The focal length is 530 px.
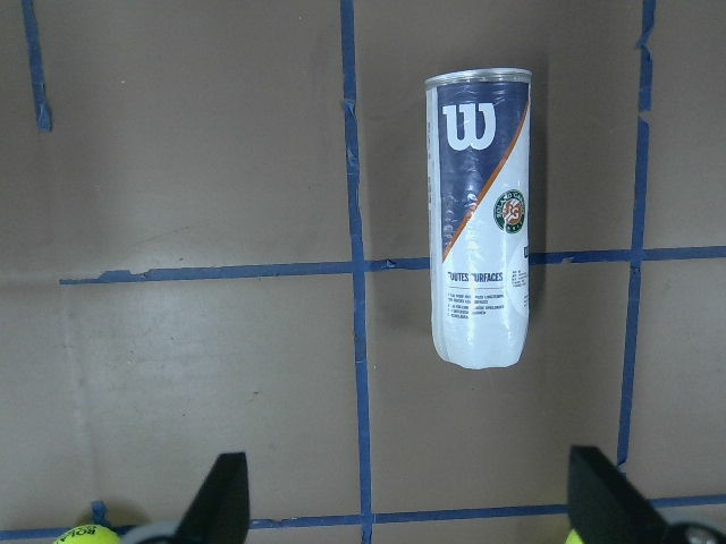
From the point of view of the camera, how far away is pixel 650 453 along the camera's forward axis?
48.5cm

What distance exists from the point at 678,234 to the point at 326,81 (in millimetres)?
320

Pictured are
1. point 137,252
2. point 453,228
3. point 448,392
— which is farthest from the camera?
point 448,392

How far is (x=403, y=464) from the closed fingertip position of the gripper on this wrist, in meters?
0.341

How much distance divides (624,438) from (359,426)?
243 mm

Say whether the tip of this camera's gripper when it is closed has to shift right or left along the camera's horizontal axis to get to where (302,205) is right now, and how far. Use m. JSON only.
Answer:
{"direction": "left", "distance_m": 0.063}

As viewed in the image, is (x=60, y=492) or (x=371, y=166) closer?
(x=371, y=166)

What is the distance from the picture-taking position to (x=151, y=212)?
0.430 m

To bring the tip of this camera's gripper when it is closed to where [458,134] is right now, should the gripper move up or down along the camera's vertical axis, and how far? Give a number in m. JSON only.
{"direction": "up", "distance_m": 0.152}

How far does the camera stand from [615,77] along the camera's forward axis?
42.0cm

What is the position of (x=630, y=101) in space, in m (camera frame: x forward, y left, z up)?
(0.424, -0.213, 0.137)

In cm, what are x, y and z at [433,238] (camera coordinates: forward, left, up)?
(39.4, -5.1, 2.5)

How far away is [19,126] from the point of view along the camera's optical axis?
0.414m

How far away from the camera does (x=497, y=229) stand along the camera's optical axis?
1.210 feet

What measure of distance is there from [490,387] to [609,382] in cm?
10.7

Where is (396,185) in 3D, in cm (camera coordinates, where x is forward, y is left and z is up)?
(43.2, -2.5, 7.1)

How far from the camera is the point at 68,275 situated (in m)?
0.438

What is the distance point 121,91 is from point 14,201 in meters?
0.127

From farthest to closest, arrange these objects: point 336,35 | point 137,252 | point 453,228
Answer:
point 137,252 > point 336,35 > point 453,228

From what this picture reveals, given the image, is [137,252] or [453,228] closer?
[453,228]

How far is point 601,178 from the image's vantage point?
0.435 m

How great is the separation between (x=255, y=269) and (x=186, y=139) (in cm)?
11.7

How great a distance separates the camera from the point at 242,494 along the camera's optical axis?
13.8 centimetres

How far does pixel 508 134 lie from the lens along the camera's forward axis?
35.7cm

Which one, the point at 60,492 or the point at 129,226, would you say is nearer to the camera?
the point at 129,226

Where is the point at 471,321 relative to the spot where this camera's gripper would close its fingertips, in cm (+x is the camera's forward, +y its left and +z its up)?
(22.3, -6.5, 2.2)
